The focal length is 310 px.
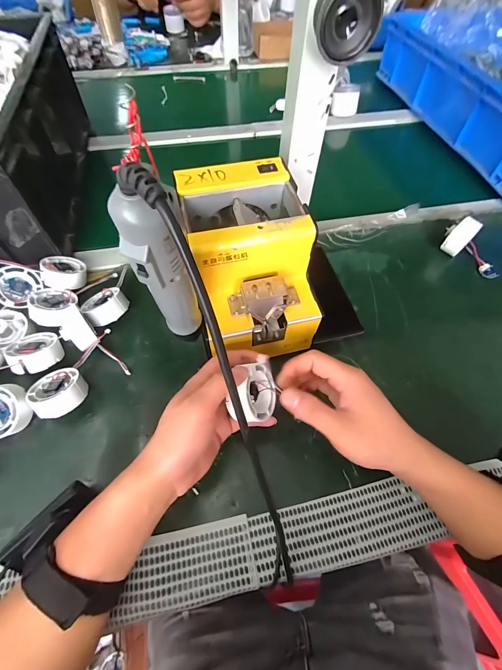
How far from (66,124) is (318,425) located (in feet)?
2.202

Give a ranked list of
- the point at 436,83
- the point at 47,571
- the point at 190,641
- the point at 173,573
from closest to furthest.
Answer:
the point at 47,571, the point at 173,573, the point at 190,641, the point at 436,83

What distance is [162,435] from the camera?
23.8 centimetres

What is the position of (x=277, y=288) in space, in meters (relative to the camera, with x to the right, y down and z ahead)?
(0.027, -0.047, 0.309)

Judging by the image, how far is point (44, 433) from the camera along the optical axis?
33.3 cm

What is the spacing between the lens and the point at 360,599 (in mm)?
430

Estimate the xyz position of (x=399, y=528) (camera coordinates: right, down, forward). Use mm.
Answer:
(135, 175, 277)

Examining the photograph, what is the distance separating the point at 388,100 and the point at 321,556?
106.2cm

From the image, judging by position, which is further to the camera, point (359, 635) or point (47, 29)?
point (47, 29)

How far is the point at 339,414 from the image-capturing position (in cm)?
25.2

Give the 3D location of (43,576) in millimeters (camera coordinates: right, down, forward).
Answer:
(-143, 166, 211)

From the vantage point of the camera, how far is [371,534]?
0.925 feet

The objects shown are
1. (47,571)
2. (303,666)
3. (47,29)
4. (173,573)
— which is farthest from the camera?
(47,29)

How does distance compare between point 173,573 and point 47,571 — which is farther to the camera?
point 173,573

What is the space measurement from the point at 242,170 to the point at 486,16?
82.0 centimetres

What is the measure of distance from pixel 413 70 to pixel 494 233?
479 mm

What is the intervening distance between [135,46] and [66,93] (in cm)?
47.2

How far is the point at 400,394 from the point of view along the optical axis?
365 mm

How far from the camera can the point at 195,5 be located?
0.897 meters

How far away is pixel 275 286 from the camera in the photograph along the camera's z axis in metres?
0.309

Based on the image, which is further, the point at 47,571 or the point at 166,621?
the point at 166,621

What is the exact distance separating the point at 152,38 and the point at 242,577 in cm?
122.2

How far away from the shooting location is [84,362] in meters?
0.365
